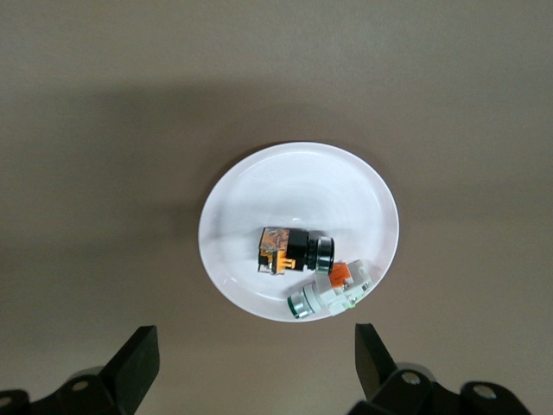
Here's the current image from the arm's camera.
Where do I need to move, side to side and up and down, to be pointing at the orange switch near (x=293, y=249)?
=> Correction is 2.5 centimetres to the right and 0.9 centimetres up.
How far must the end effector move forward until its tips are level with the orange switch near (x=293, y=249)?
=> Still 13.0 centimetres.
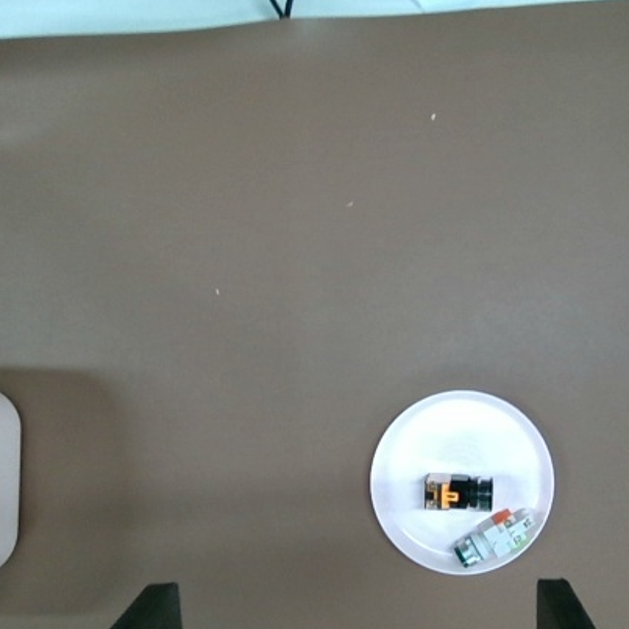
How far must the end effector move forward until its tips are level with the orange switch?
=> Still 41.7 centimetres.
